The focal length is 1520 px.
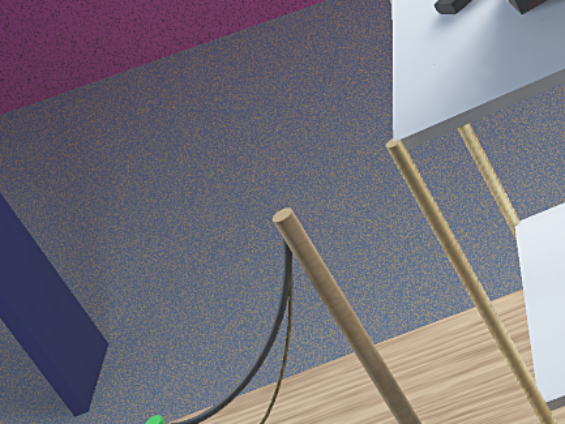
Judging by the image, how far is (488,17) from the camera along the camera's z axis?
1.09 metres

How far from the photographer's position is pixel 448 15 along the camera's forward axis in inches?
44.66

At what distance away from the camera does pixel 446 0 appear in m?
1.13

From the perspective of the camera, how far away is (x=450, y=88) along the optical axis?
1.03 meters
